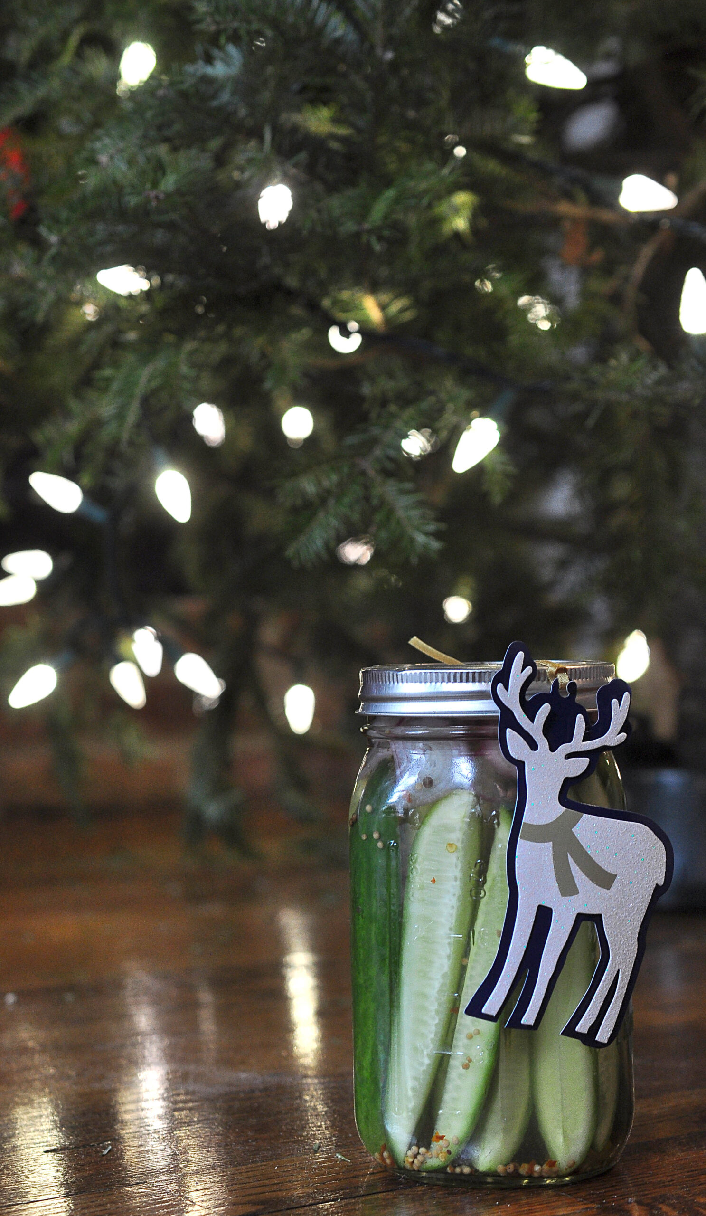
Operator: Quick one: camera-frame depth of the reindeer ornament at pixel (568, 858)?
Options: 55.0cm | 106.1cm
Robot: 55.0cm
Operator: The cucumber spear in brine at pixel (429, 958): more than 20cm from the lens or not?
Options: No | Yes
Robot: Yes
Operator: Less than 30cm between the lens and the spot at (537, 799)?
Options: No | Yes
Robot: No
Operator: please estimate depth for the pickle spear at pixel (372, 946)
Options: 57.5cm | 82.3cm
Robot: 57.5cm
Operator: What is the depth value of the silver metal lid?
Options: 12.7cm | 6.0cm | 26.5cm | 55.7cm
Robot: 55.7cm
